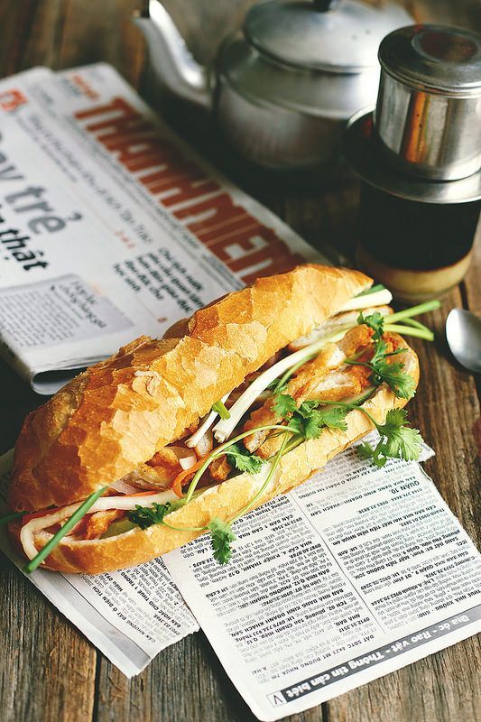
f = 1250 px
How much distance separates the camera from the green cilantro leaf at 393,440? 64.8cm.
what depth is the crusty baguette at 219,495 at 61.9cm.
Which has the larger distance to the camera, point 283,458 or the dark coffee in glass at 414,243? The dark coffee in glass at 414,243.
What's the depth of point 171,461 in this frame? 62.3cm.
